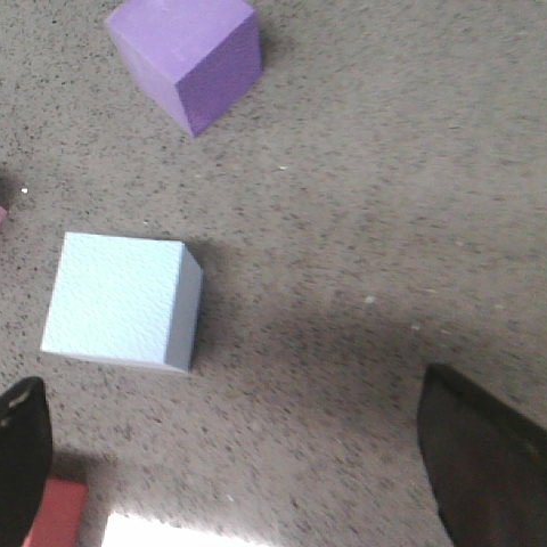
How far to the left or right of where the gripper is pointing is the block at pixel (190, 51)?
left 0.026 m

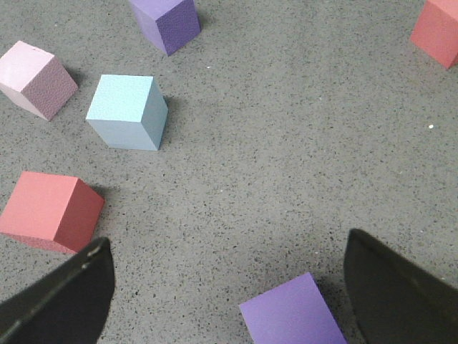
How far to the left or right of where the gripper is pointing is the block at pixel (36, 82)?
left 0.223 m

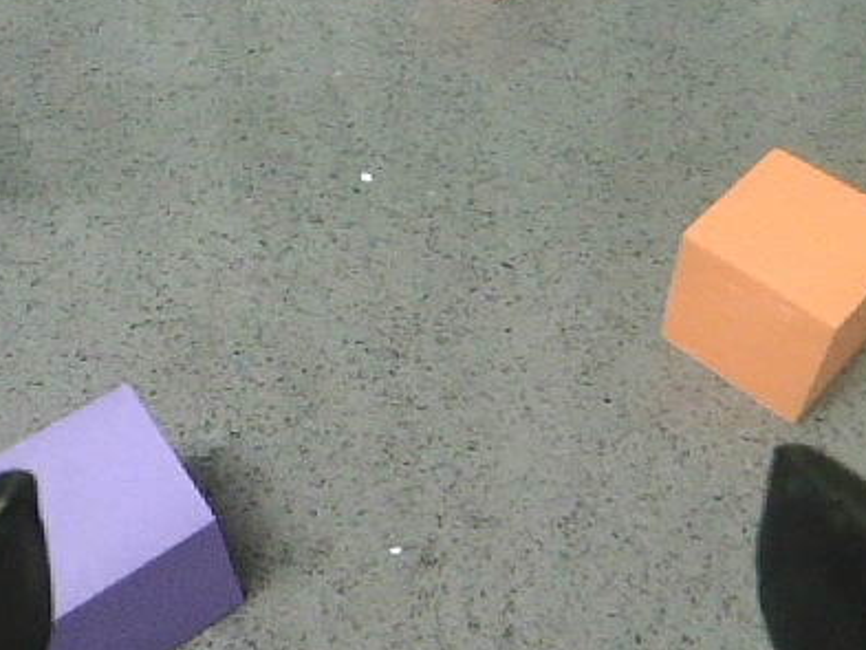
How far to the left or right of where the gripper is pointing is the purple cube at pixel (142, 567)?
left 0.076 m

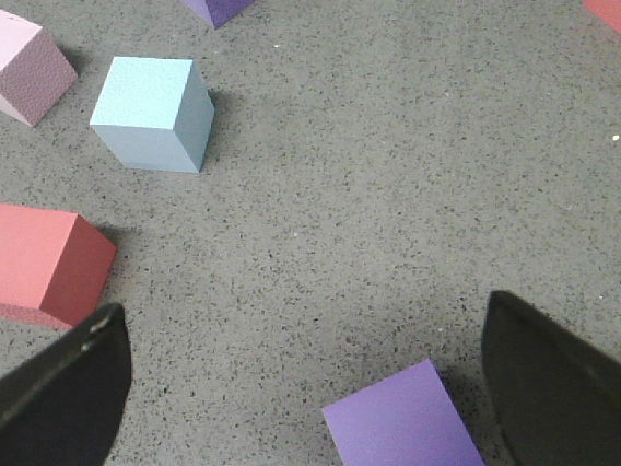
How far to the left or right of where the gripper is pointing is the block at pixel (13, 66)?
left 0.221 m

